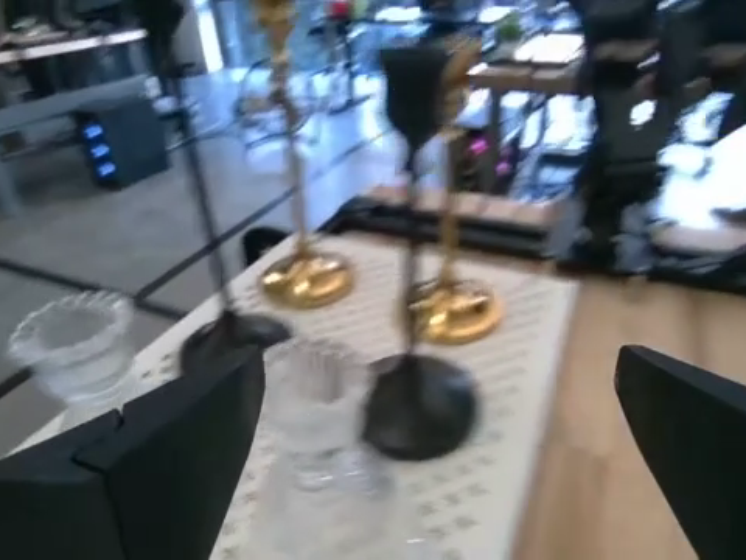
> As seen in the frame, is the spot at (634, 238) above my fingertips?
Yes.
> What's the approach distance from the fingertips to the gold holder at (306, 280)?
The gripper's remaining advance to be level with the gold holder at (306, 280) is 0.234 meters.
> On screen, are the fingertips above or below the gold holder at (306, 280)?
In the picture, the fingertips are below the gold holder at (306, 280).
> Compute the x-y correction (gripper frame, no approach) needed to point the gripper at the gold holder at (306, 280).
To center the gold holder at (306, 280) on the tool axis, the gripper moves 0.074 meters left and 0.061 meters down.
